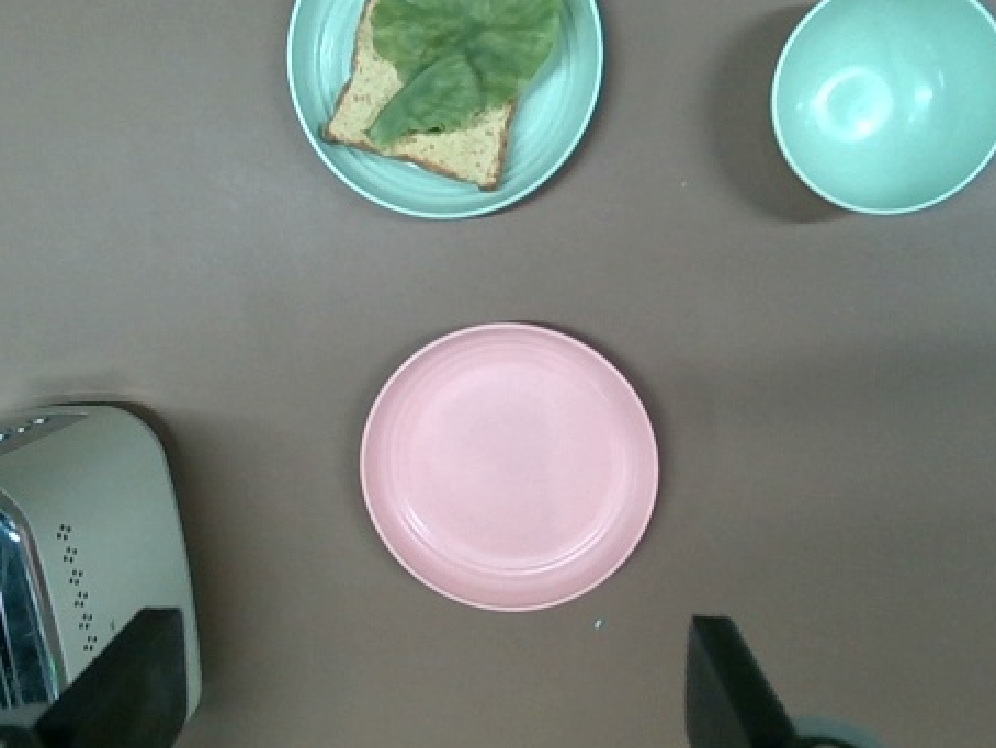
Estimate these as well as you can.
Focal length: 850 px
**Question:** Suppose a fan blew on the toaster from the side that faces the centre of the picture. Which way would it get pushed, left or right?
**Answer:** Left

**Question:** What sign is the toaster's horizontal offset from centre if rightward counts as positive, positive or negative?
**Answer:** Negative

